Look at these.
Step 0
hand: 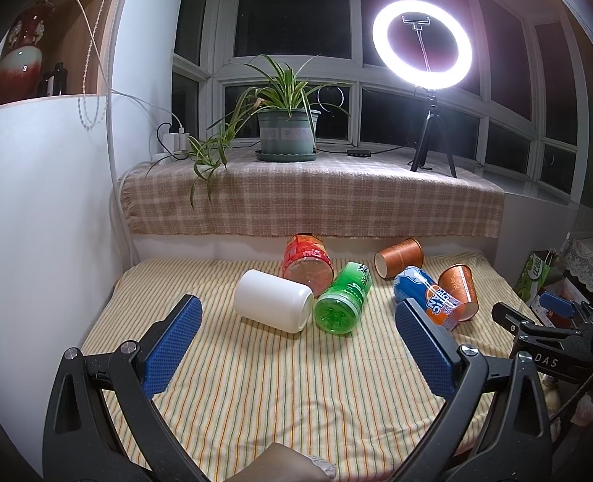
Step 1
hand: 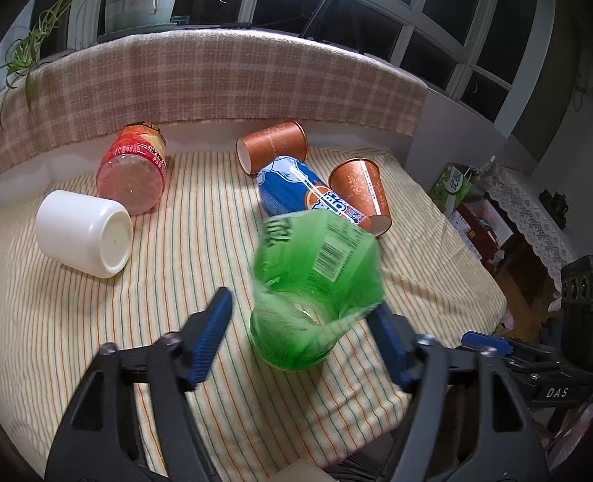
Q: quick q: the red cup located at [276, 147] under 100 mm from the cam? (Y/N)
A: N
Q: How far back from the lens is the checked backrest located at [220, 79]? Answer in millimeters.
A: 245 mm
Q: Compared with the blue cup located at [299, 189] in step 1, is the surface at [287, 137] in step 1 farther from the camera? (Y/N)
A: Y
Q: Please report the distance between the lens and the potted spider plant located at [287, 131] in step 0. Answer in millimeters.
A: 467 mm
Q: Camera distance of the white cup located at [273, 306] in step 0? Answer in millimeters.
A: 301 mm
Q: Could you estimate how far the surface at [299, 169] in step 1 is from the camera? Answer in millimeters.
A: 240 mm
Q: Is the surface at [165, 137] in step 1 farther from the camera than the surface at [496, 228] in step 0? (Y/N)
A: N
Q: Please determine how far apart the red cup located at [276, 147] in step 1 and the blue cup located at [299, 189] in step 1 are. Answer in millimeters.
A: 105 mm
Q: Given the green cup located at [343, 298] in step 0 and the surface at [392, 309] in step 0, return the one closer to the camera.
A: the green cup located at [343, 298] in step 0
